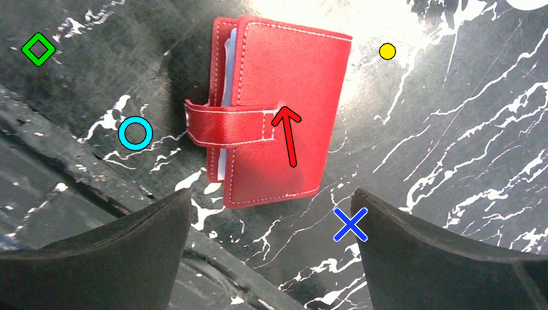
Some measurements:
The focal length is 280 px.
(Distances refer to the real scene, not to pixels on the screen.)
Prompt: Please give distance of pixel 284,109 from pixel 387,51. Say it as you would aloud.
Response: Eight centimetres.

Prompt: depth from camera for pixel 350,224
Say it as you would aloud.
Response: Twenty-four centimetres.

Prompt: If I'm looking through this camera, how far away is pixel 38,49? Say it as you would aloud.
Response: Fifteen centimetres.

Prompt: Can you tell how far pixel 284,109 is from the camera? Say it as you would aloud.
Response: Sixteen centimetres.

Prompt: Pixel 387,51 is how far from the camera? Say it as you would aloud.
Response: Eighteen centimetres.

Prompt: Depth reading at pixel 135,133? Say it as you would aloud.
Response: Eighteen centimetres.

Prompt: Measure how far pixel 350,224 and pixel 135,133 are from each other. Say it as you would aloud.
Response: Eighteen centimetres.

